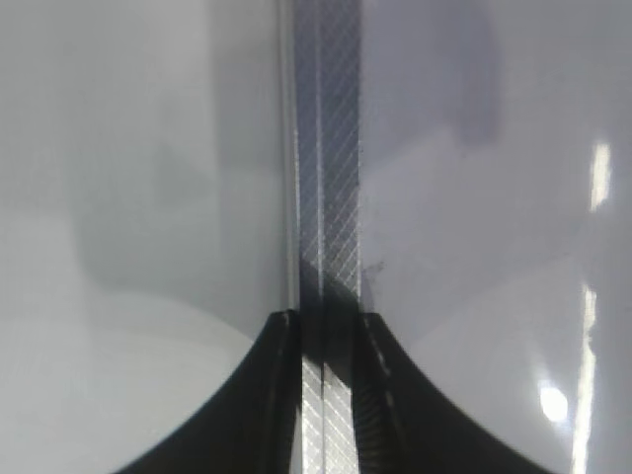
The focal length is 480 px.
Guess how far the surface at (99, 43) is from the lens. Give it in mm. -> 104 mm.
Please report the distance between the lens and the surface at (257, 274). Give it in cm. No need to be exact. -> 13 cm.
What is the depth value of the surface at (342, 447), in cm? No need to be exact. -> 14 cm.
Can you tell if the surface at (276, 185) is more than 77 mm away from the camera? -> Yes.
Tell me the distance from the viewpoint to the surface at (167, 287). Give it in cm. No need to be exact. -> 12 cm.
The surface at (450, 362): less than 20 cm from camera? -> Yes.
